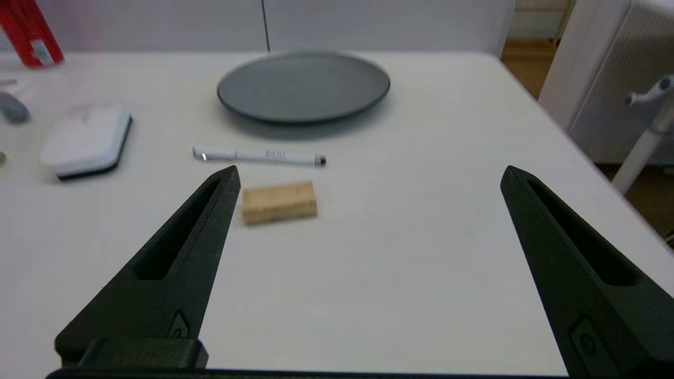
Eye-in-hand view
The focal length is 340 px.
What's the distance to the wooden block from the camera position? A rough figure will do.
0.26 m
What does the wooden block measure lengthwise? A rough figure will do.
0.05 m
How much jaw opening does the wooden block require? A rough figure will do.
0.03 m
